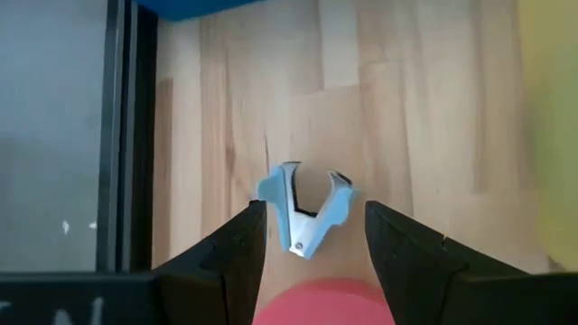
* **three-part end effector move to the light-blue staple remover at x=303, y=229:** left by 0.003 meters, then down by 0.035 meters, then forward by 0.046 meters
